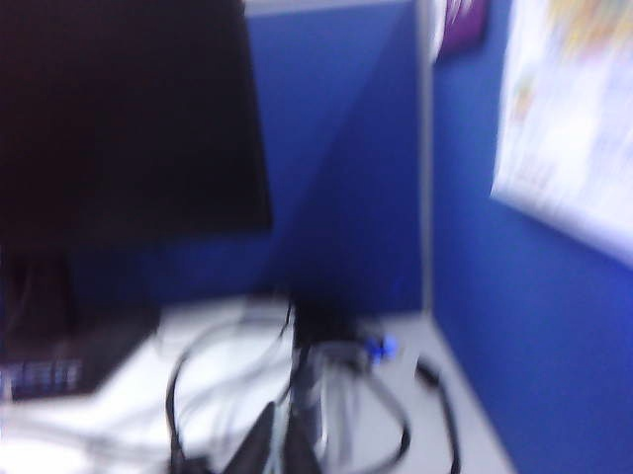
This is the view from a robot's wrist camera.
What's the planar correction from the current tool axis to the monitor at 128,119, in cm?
left 19.3 cm and down 5.6 cm
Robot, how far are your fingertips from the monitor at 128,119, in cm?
43.0 cm
